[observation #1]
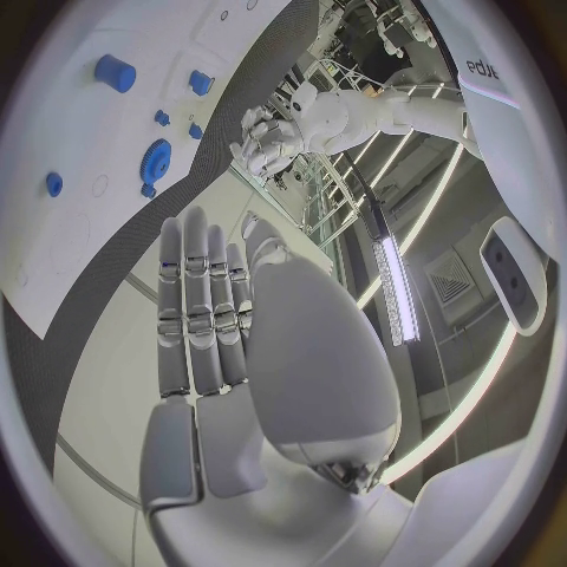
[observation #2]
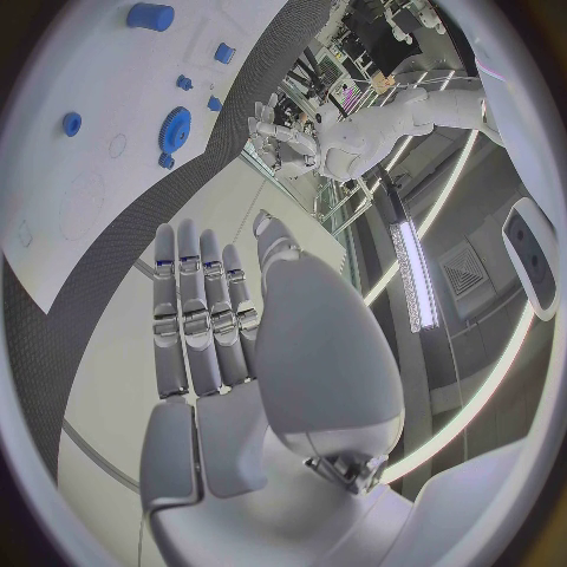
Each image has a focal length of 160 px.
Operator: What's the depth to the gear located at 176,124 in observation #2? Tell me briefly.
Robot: Depth: 15.8 cm.
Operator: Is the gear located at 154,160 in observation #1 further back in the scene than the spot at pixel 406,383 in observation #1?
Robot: No.
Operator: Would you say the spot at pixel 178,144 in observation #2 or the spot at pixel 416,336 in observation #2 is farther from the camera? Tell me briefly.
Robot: The spot at pixel 416,336 in observation #2 is farther.
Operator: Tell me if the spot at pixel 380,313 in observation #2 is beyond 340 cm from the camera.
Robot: No.
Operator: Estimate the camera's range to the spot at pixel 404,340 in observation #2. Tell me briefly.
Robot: 179.6 cm, roughly.
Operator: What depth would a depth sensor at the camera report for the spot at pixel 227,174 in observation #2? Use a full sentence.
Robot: The camera is 116.2 cm from the spot at pixel 227,174 in observation #2.
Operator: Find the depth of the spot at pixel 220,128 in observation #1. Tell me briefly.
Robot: It's roughly 33.4 cm from the lens.
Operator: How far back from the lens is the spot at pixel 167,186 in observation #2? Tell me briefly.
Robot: I'd say 26.4 cm.
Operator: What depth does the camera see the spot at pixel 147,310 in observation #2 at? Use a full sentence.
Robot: The spot at pixel 147,310 in observation #2 sits about 64.9 cm away.
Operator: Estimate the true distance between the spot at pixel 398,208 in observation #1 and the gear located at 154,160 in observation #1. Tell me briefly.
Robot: My estimate is 391.3 cm.
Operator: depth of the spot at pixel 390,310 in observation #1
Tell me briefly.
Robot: 54.3 cm from the camera.
